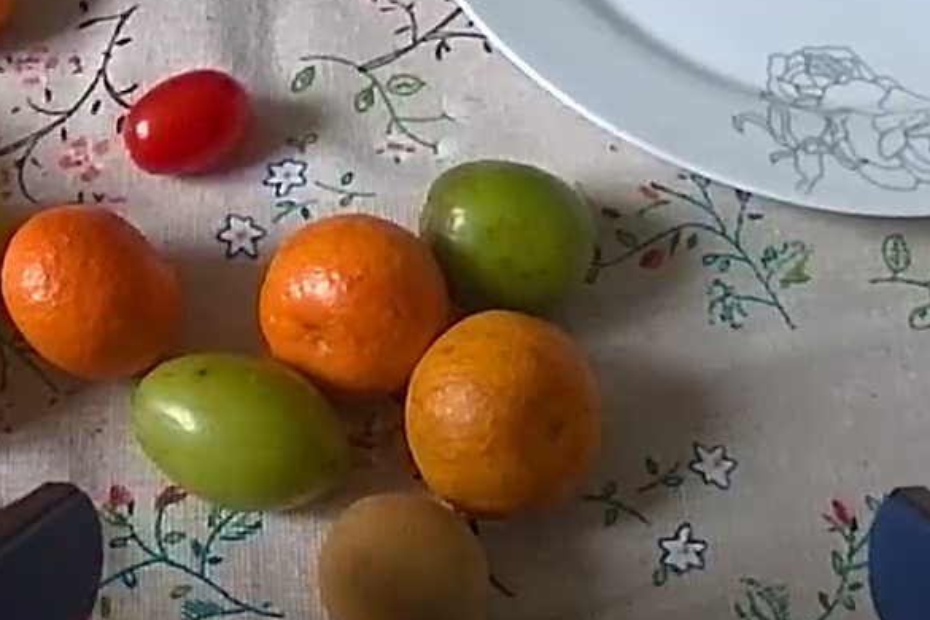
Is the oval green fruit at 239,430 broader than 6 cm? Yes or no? No
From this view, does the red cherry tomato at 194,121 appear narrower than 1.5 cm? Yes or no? No
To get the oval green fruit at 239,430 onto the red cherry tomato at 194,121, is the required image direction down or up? Up
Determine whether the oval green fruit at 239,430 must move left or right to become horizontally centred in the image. Right
